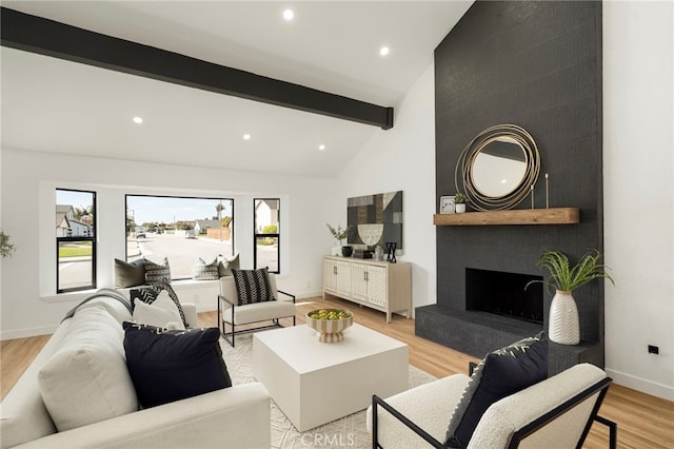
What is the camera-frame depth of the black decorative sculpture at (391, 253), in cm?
516.0
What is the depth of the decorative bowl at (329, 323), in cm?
262.9
